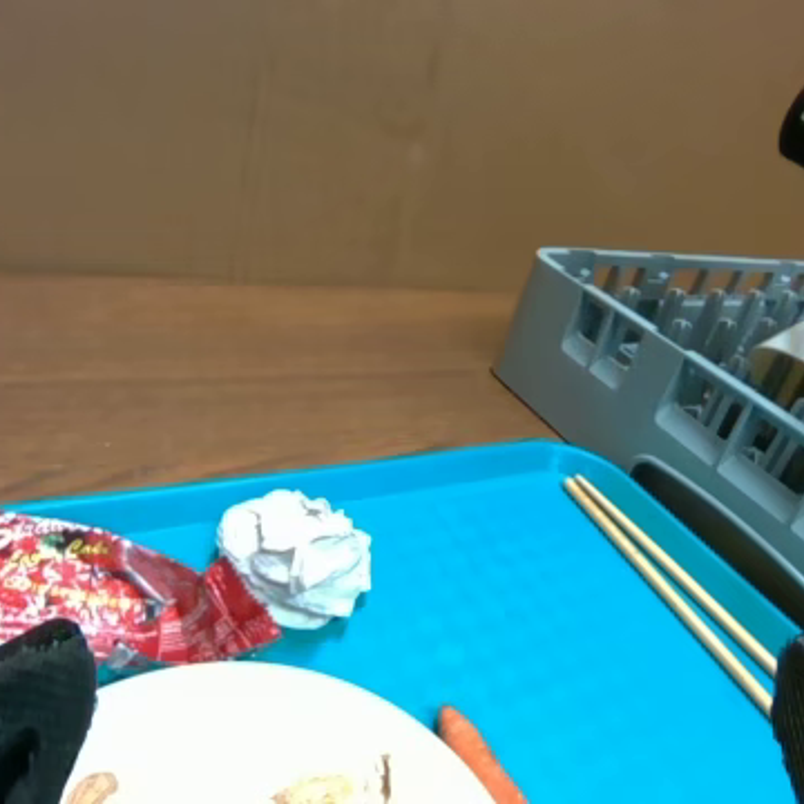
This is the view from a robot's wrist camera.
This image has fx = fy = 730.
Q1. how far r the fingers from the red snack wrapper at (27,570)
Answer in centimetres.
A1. About 24.4 centimetres.

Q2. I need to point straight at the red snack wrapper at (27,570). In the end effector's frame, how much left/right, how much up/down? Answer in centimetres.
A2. 15.7 centimetres to the left, 10.8 centimetres down.

